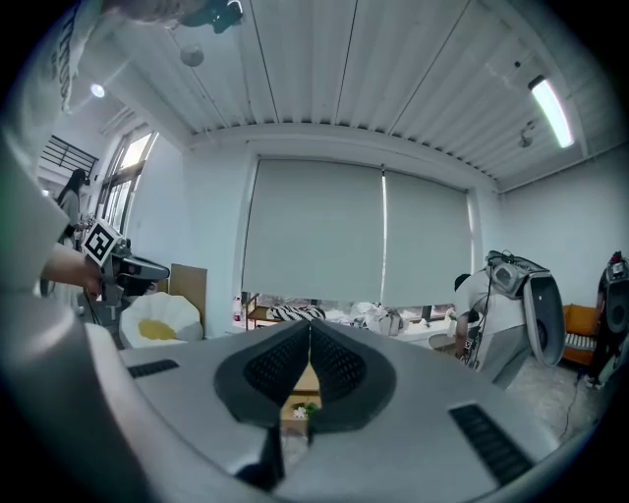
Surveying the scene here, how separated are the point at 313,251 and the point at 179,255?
1728 millimetres

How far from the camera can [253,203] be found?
1771 millimetres

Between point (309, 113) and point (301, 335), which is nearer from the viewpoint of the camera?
point (301, 335)

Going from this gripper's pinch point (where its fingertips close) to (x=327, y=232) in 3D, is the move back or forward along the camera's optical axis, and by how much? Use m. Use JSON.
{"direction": "forward", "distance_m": 1.632}

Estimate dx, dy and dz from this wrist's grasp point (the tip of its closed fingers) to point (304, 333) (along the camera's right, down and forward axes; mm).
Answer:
(1, 8, -7)

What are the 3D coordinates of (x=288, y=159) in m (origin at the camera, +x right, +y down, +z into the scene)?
(-0.318, -1.197, 1.799)

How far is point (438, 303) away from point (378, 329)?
1.082 meters

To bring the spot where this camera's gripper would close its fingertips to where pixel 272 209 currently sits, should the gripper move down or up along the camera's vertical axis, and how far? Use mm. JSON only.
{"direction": "up", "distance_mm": 539}

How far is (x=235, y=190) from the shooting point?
1580mm

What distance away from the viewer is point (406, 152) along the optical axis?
1519 millimetres

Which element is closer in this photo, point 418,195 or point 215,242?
point 215,242

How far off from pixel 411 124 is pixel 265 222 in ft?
7.107

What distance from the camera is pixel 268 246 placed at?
5.691ft

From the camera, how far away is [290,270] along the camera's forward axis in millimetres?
1715

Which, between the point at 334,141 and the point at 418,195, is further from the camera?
the point at 418,195

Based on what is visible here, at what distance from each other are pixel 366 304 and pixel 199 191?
2657 mm

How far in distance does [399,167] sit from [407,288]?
64.96 inches

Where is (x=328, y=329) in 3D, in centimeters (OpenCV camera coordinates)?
(1.1, 5.4, 9.2)

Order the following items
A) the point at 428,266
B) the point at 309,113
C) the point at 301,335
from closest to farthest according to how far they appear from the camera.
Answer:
1. the point at 301,335
2. the point at 309,113
3. the point at 428,266

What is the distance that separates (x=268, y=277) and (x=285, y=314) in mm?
630

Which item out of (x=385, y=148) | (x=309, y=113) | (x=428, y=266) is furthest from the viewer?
(x=428, y=266)

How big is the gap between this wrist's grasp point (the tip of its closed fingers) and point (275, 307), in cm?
135.4

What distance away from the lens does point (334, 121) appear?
1472mm

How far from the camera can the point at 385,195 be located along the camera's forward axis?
5.787ft

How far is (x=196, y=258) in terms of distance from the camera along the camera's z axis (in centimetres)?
153.6

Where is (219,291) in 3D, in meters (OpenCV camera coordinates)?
(-1.062, 0.483, 1.514)

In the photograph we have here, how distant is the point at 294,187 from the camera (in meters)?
1.776
